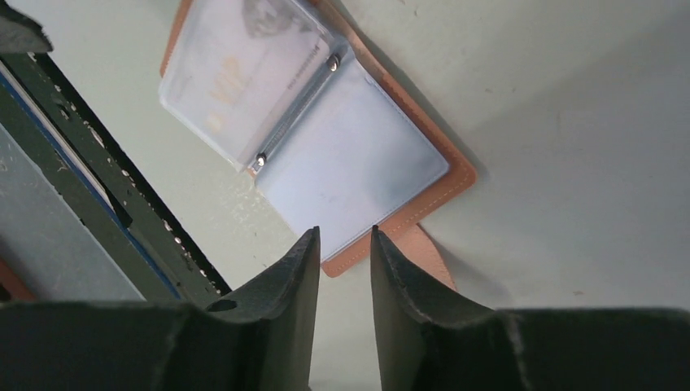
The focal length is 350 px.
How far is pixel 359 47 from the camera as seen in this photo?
0.486 ft

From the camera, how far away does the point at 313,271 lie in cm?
11.2

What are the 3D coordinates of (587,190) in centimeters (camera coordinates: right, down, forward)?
(9.1, -0.2, 13.2)

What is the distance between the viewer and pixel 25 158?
34.2 centimetres

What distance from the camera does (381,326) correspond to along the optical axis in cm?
10.2

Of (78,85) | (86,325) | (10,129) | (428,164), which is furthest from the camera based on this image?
(10,129)

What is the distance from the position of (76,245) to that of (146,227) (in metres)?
0.15

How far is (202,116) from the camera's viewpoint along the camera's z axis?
0.609 feet

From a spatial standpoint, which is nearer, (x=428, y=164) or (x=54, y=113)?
(x=428, y=164)

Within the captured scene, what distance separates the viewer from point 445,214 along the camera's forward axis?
16.4 centimetres

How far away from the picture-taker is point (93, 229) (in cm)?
33.7

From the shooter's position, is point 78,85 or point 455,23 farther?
point 78,85

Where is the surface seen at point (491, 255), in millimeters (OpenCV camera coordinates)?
(67, 28, 162)

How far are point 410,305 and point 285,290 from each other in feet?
0.10

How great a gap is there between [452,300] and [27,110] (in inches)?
15.28

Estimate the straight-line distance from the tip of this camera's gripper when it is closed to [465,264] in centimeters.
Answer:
6.5

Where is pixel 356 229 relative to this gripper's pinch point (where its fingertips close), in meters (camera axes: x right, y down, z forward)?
(0.006, 0.000, 0.030)

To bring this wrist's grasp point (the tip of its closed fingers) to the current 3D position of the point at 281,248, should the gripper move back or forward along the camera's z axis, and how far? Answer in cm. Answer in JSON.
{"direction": "forward", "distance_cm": 8.1}

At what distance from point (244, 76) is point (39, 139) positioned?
0.27 meters

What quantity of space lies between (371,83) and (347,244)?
0.09m

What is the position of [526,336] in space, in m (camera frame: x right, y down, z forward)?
(0.016, 0.013, 0.031)

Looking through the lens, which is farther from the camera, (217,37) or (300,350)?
(217,37)

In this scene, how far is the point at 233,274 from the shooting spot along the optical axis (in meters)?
0.27

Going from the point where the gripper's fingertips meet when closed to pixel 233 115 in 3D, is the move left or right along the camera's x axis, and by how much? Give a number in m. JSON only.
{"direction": "left", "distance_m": 0.057}

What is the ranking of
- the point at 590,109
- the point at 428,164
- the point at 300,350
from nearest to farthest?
1. the point at 300,350
2. the point at 590,109
3. the point at 428,164

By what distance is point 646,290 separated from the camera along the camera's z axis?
5.43 inches

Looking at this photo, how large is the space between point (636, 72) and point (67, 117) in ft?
1.19
